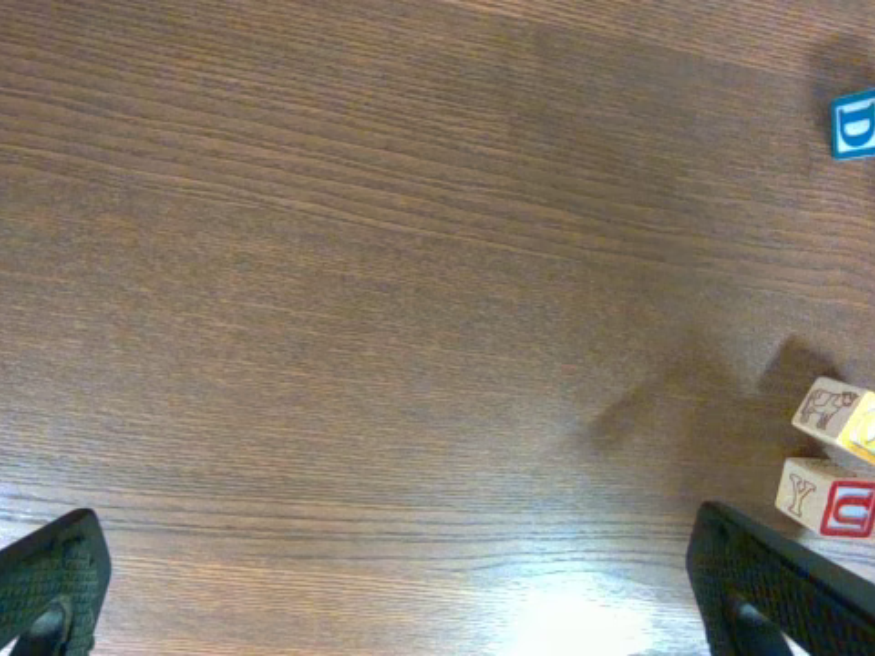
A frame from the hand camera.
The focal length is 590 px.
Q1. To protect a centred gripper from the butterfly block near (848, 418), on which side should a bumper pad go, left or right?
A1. right

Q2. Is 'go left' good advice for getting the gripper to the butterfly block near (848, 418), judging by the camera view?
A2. no

